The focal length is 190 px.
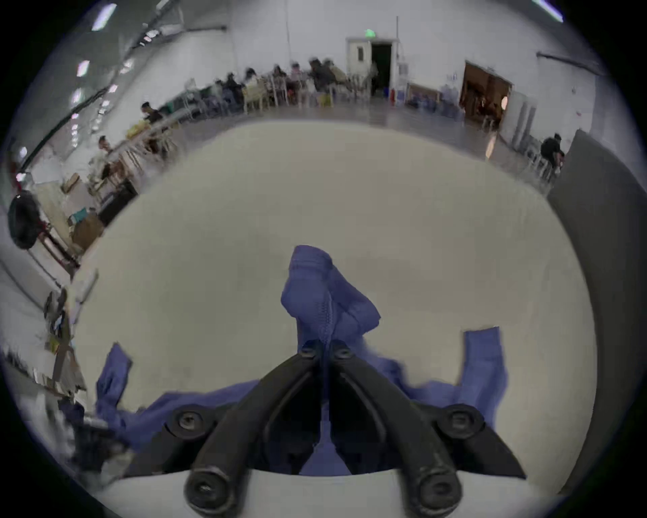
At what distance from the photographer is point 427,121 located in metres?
3.088

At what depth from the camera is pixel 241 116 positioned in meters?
3.698

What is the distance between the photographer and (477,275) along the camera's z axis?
0.299m

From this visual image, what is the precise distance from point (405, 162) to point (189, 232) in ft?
2.259

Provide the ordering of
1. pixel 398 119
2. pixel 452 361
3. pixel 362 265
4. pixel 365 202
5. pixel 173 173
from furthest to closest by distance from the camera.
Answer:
1. pixel 398 119
2. pixel 173 173
3. pixel 365 202
4. pixel 362 265
5. pixel 452 361

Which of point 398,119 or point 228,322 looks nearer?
point 228,322

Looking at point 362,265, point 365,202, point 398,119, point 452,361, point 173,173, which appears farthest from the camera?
point 398,119

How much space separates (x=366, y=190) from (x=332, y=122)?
0.695 meters

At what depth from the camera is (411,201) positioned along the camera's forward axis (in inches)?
16.83

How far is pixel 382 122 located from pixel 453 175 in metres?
3.064

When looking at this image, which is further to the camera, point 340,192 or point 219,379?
point 340,192

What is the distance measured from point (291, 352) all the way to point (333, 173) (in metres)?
0.462

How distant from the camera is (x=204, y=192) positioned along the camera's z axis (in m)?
0.510

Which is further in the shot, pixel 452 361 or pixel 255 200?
pixel 255 200

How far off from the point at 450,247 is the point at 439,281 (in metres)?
0.096

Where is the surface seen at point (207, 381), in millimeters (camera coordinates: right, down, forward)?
(-176, 185, 217)

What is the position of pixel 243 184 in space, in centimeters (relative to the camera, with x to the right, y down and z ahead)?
(-23.7, -22.2, 50.8)

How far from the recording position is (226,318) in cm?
27.8

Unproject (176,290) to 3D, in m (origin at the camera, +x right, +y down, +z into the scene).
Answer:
(-0.296, 0.063, 0.309)

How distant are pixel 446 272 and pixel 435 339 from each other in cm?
13.0

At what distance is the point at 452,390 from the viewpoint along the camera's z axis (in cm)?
17.6

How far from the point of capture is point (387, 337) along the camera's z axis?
0.254m

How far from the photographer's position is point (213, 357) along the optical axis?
240 mm
